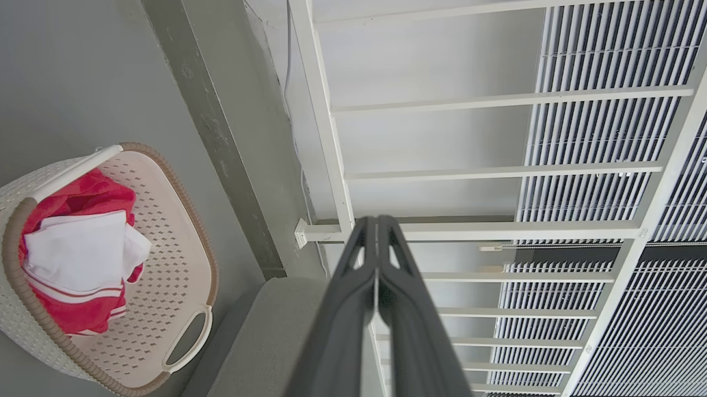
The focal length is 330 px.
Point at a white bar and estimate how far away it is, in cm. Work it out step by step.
Position in the image: (669, 91)
Endpoints: (331, 110), (693, 89)
Apparent span = sqrt((693 - 331)^2 + (110 - 89)^2) = 363 px
Actual span: about 80.0 cm
Depth = focal length * actual span / apparent span = 330 * 80.0 / 363 = 72.7 cm
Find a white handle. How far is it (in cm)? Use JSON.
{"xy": [171, 367], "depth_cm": 43.8}
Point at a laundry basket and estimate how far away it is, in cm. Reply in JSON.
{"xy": [116, 357], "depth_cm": 43.4}
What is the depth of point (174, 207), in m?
0.486
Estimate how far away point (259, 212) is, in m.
0.849
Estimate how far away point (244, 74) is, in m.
0.781
